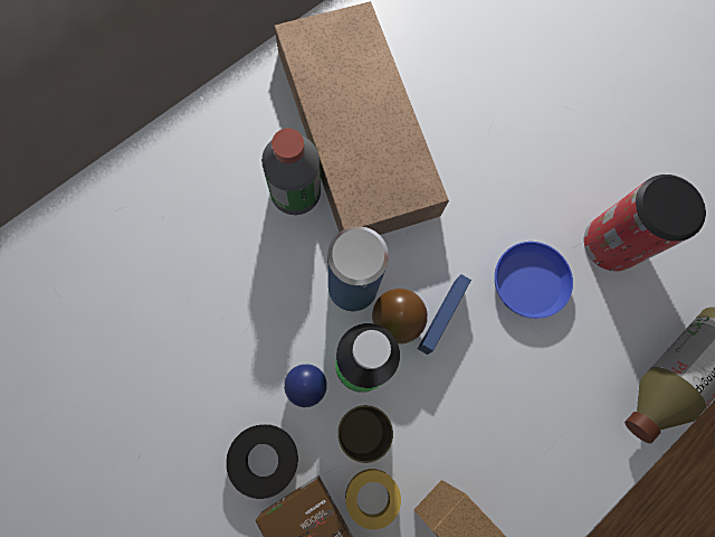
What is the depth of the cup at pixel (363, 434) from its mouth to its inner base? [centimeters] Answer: 7.1 centimetres
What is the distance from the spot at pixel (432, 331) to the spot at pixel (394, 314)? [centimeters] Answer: 4.7 centimetres
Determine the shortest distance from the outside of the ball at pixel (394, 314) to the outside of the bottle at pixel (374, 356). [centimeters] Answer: 0.4 centimetres
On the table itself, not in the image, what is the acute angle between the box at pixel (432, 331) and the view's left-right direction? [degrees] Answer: 60 deg
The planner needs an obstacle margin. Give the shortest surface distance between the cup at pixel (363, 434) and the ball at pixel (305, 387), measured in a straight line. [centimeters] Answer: 2.7 centimetres
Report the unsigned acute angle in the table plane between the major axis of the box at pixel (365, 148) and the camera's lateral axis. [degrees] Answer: 72 deg
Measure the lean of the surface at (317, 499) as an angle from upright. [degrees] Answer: 90 deg
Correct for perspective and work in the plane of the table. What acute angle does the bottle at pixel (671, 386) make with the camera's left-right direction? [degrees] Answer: 43 deg
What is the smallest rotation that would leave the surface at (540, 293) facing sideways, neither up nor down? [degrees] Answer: 90 deg
